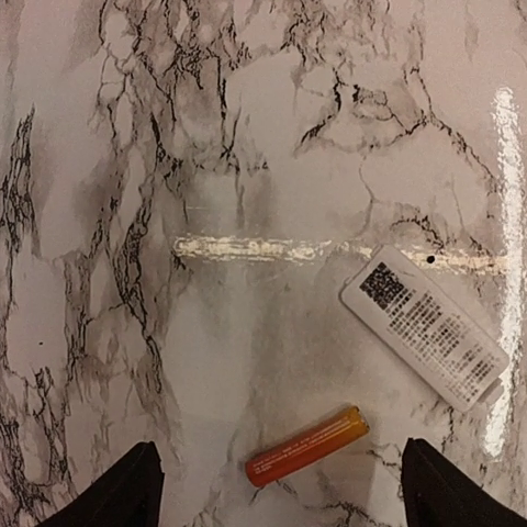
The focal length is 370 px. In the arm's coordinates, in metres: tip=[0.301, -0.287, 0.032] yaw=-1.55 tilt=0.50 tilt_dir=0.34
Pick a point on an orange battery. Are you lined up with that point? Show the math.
Orange battery: at (339, 430)
Spot straight below the gripper: (290, 439)
Error right in the picture ≈ 0.015 m
Error up in the picture ≈ 0.004 m
Picture right, in the arm's axes = (cos(yaw), sin(yaw)) = (cos(-1.55), sin(-1.55)) = (0.021, -1.000)
Picture up, in the arm's axes = (-sin(yaw), cos(yaw)) = (1.000, 0.021)
Move = error right × picture right + error up × picture up = 0.015 × (0.021, -1.000) + 0.004 × (1.000, 0.021) = (0.004, -0.015) m
Goal = tip + move = (0.301, -0.287) + (0.004, -0.015) = (0.305, -0.302) m
Length of the move = √(0.004² + (-0.015)²) = 0.016 m
Lined up (within 0.02 m)? 0.016 < 0.02, so yes
